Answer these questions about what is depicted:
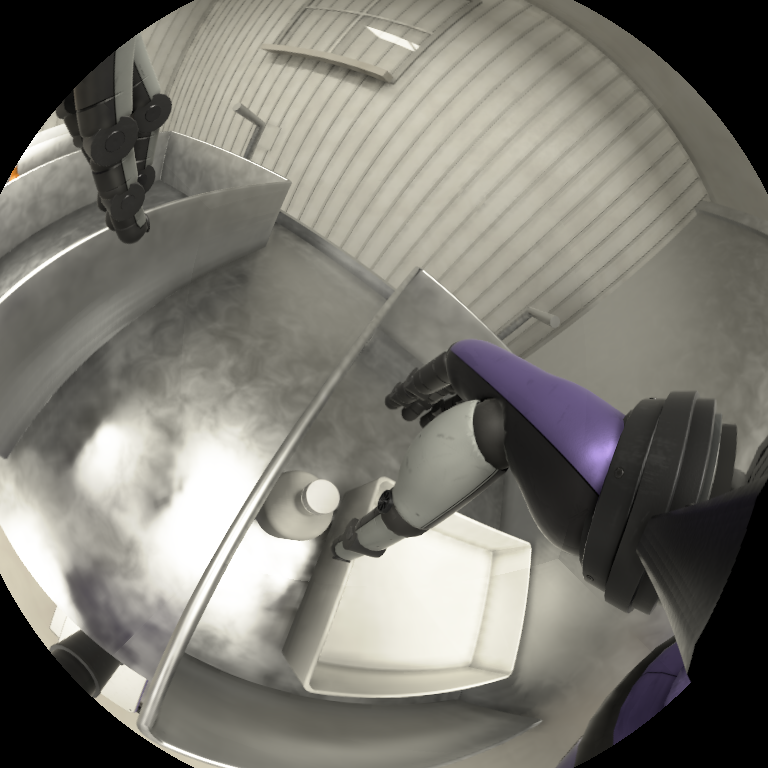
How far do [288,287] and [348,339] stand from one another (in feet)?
0.773

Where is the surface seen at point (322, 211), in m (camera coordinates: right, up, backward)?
(-0.531, 1.491, -1.844)

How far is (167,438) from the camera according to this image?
32.5 centimetres

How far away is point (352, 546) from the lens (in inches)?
6.79

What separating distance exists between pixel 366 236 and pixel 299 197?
749 mm

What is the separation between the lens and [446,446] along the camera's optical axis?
12.5 cm

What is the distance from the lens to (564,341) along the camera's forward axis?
881 millimetres

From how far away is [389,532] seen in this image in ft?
0.512

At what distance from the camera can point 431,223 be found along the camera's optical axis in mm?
1680

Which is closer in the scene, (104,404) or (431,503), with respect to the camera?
(431,503)

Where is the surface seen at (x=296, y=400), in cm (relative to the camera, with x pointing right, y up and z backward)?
(-18.2, -3.4, -51.5)

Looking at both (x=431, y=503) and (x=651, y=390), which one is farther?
(x=651, y=390)

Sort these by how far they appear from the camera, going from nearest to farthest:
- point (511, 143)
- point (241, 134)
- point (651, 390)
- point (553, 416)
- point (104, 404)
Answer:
point (553, 416) < point (104, 404) < point (651, 390) < point (511, 143) < point (241, 134)

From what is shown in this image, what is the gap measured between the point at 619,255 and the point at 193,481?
102.67 inches

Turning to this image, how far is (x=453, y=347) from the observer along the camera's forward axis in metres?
0.199

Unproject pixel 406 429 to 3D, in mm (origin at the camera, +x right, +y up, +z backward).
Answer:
(57, -115, -644)

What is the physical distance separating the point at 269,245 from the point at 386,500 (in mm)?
869

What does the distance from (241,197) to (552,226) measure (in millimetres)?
1971

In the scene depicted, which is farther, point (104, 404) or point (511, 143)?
point (511, 143)

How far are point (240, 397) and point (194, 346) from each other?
0.511ft

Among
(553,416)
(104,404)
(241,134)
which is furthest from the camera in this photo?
(241,134)

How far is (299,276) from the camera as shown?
2.361ft

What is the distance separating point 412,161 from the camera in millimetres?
1392
